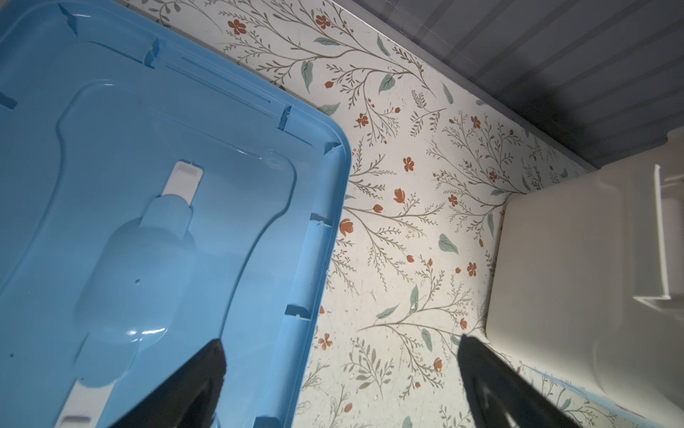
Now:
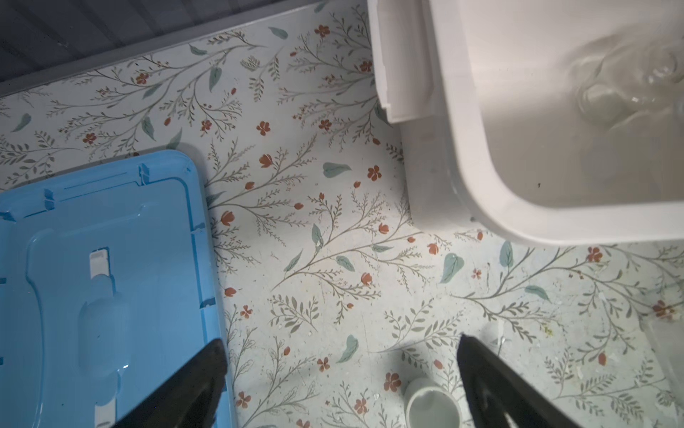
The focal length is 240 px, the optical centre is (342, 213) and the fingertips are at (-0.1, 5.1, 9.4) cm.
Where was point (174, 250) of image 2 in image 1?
[282, 226]
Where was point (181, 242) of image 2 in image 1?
[294, 222]
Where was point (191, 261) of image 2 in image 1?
[296, 251]
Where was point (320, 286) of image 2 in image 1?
[401, 351]
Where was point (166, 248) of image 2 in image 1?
[273, 216]
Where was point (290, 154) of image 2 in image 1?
[420, 205]
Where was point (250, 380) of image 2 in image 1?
[300, 426]
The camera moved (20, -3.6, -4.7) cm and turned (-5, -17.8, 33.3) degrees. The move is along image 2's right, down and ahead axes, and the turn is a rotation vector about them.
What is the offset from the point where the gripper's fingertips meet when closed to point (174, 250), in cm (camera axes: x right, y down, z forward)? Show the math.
Match in image 1: (282, 226)
Lens distortion: small
Corrected for the turn = (282, 226) rotated by (5, 17.8, -33.3) degrees = (364, 215)
Shift in x = 364 - 174 = 190 px
Pixels from centre = 364 - 342 = 22 px
Depth = (focal length * move right - pixels from centre * move ahead) / shift = (240 * 20 - 22 * (-4.7)) / 190 = (4800 - (-103.4)) / 190 = 4903.4 / 190 = 25.8 cm
Right of the camera ≈ -18.1 cm
Down from the camera ≈ 3.7 cm
Offset = (right, down, depth) - fingertips = (-18.1, 3.7, 25.8) - (-0.1, 5.1, 9.4) = (-18.0, -1.4, 16.4) cm
Would the fingertips close on that exact spot? no
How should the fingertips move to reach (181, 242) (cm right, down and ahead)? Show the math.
Match in image 1: (294, 222)
Lens distortion: small
Corrected for the turn = (294, 222) rotated by (5, 17.8, -33.3) degrees = (372, 206)
Shift in x = 372 - 181 = 191 px
Pixels from centre = 372 - 342 = 30 px
Depth = (focal length * move right - pixels from centre * move ahead) / shift = (240 * 20 - 30 * (-4.7)) / 191 = (4800 - (-141)) / 191 = 4941 / 191 = 25.9 cm
Right of the camera ≈ -17.4 cm
Down from the camera ≈ 2.9 cm
Offset = (right, down, depth) - fingertips = (-17.4, 2.9, 25.9) - (-0.1, 5.1, 9.4) = (-17.3, -2.2, 16.5) cm
Would the fingertips close on that exact spot? no
